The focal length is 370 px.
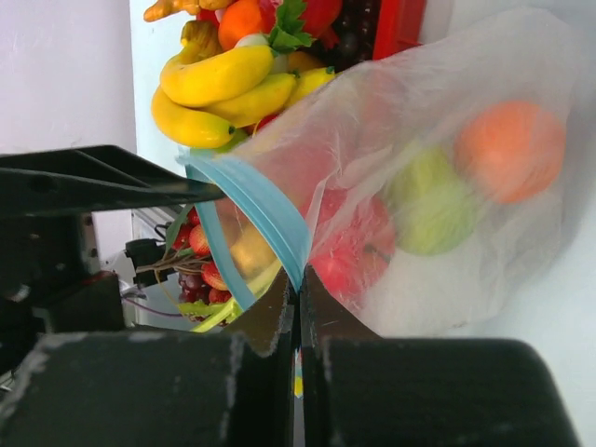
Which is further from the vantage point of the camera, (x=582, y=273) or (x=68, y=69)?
(x=68, y=69)

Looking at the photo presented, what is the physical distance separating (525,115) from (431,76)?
71 millimetres

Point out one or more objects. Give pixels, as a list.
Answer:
- fruit [434, 200]

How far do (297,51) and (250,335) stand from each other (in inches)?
12.92

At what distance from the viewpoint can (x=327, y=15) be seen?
0.317m

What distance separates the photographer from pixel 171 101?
349 mm

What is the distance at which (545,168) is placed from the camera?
0.262m

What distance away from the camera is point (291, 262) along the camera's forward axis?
0.120 m

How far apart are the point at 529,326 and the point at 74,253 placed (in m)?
0.367

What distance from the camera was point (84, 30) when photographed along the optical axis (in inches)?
30.45

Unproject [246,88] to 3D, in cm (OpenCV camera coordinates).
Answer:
(-4.5, -11.4, 30.2)

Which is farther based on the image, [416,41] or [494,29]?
[416,41]

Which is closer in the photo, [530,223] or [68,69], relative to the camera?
[530,223]

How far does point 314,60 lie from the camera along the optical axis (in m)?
0.349

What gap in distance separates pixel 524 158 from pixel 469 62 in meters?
0.082

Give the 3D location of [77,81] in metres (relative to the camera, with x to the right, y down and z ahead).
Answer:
(-0.487, -0.318, 0.797)

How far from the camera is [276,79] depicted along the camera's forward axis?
1.013ft

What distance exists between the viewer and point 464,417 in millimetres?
31
